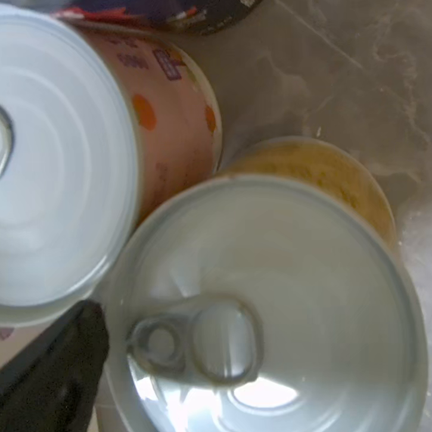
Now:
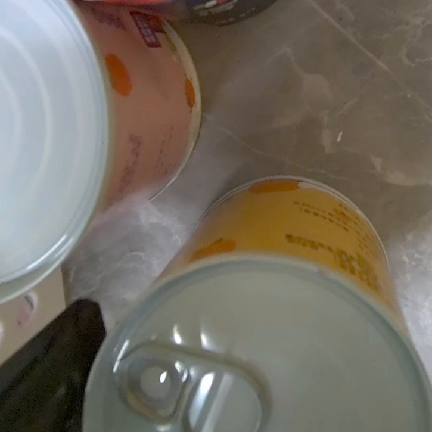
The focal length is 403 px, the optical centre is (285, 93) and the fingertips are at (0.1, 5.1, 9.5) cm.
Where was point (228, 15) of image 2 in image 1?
[205, 25]
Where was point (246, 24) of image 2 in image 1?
[229, 31]
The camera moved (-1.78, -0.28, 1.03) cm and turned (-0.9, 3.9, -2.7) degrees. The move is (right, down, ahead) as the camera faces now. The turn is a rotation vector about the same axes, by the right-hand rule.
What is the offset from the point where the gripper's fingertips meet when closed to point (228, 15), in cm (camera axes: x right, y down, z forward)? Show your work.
In image 1: (205, 25)
Lens distortion: small
Corrected for the turn = (205, 25) rotated by (0.9, -3.9, 2.7) degrees = (179, 13)
Disparity in x = 179 − 228 = -49 px
Pixels from centre = 179 − 285 = -106 px
Depth = (focal length × move right − pixels from centre × move ahead) / disparity = (403 × (-1.78) − (-106) × 1.03) / (-49) = (-717.34 − (-109.18)) / (-49) = -608.16 / (-49) = 12.4 cm
Right of the camera ≈ -1.8 cm
Down from the camera ≈ -2.2 cm
Offset = (right, down, depth) − fingertips = (-1.8, -2.2, 12.4) − (0.1, 5.1, 9.5) = (-1.9, -7.3, 2.9) cm
Would closing now pinch that exact spot? no
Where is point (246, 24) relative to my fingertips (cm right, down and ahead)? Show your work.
In image 1: (229, 31)
Lens distortion: small
Corrected for the turn = (229, 31) rotated by (0.9, -3.9, 2.7) degrees = (204, 20)
Disparity in x = 204 − 246 = -42 px
Pixels from centre = 204 − 285 = -81 px
Depth = (focal length × move right − pixels from centre × move ahead) / disparity = (403 × (-1.78) − (-81) × 1.03) / (-42) = (-717.34 − (-83.43)) / (-42) = -633.91 / (-42) = 15.1 cm
Right of the camera ≈ -1.4 cm
Down from the camera ≈ -2.4 cm
Offset = (right, down, depth) − fingertips = (-1.4, -2.4, 15.1) − (0.1, 5.1, 9.5) = (-1.5, -7.5, 5.6) cm
Would closing now pinch that exact spot? no
